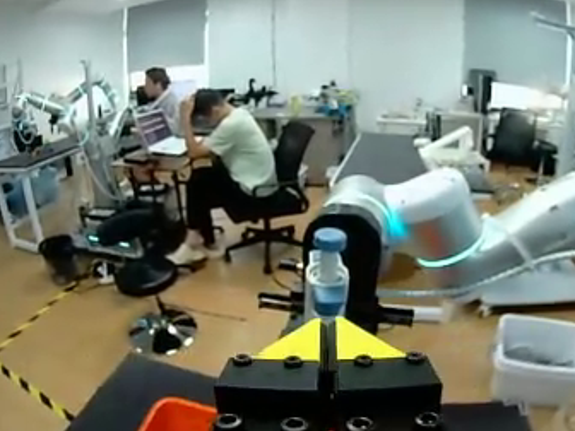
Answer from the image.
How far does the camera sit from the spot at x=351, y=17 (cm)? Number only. 432.7
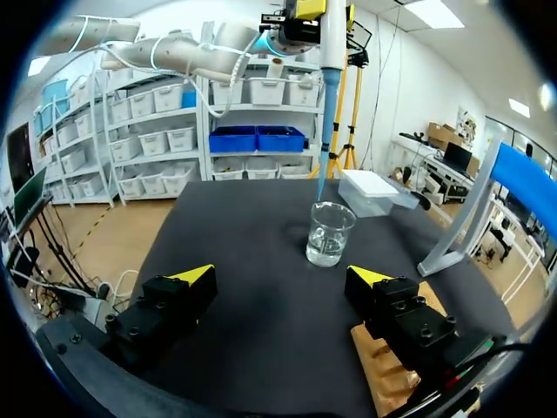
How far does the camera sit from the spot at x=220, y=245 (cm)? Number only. 29.7
